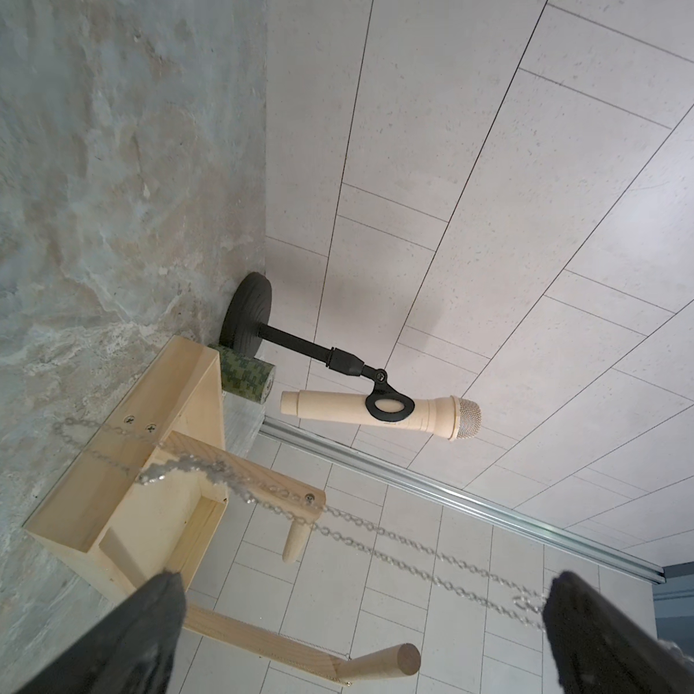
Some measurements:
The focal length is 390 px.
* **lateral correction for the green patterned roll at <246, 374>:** 0.108 m to the left.
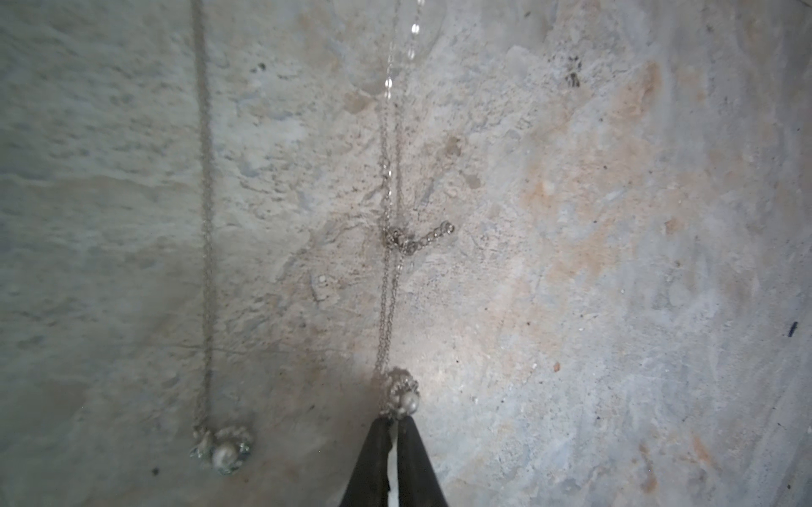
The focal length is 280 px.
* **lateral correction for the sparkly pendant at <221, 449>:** 0.048 m to the left.
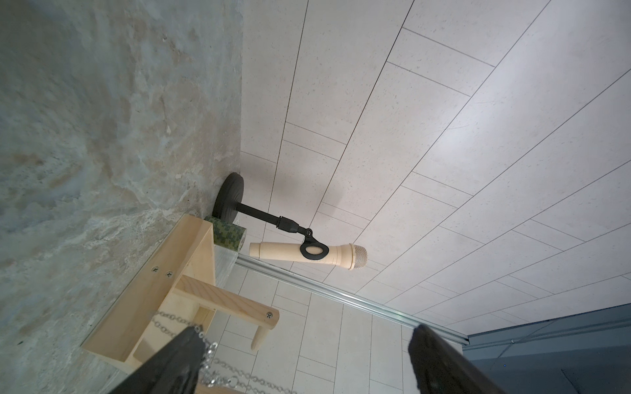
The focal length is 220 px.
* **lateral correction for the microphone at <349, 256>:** 0.083 m to the right.
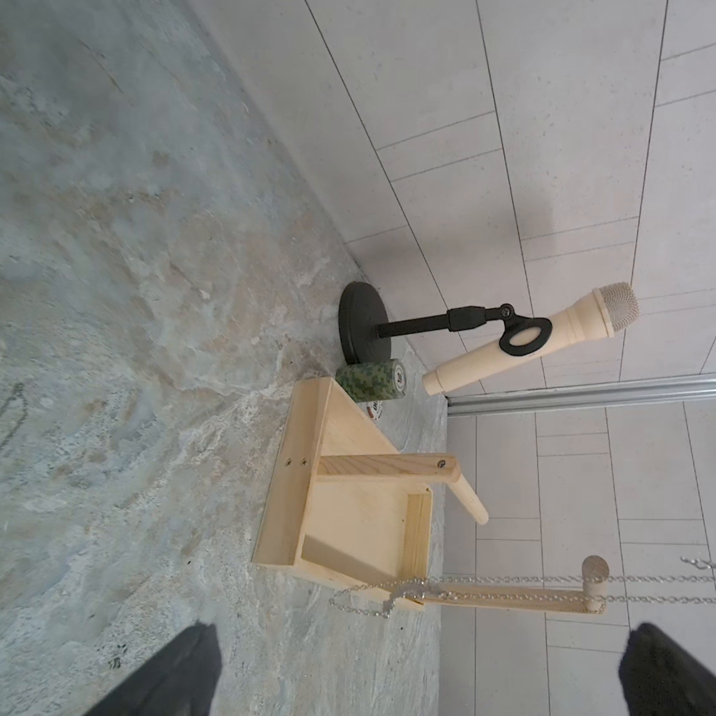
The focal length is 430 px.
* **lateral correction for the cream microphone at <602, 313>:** 0.177 m to the right.
